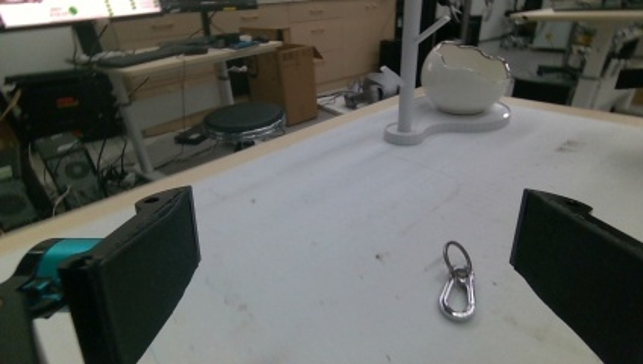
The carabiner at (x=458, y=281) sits 24.9 centimetres from the camera.
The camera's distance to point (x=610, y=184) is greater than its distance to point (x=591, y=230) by 29.1 centimetres.
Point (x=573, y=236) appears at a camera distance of 7.2 centimetres.
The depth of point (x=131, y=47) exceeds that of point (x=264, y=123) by 86.8 centimetres.
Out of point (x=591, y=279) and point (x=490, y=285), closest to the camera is point (x=591, y=279).
